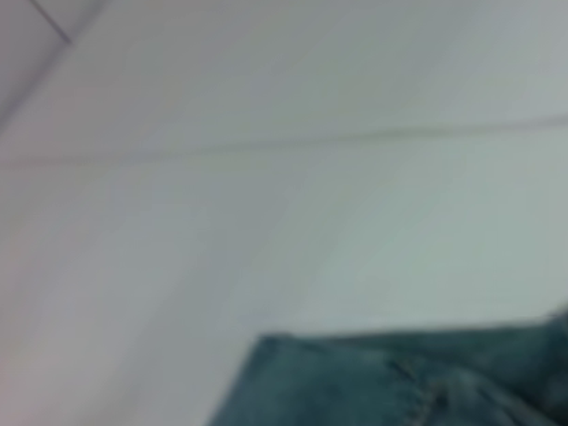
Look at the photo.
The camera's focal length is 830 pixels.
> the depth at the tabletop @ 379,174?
around 51.8 centimetres
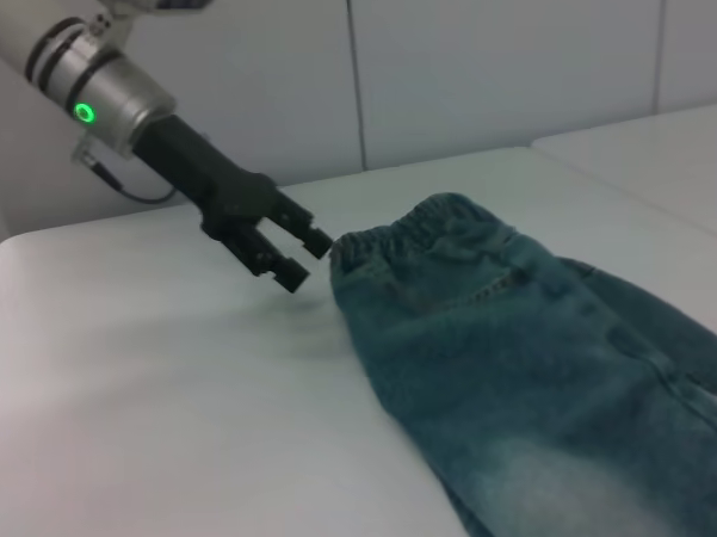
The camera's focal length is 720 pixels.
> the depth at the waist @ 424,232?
around 55.0 centimetres
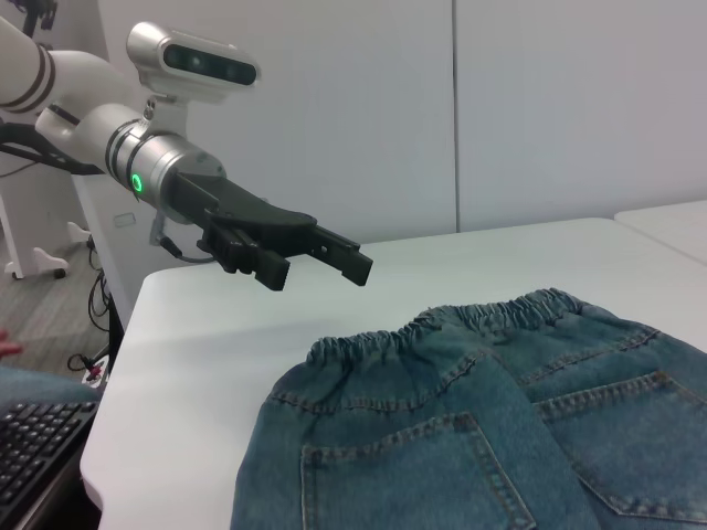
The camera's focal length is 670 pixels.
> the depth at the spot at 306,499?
around 37.8 centimetres
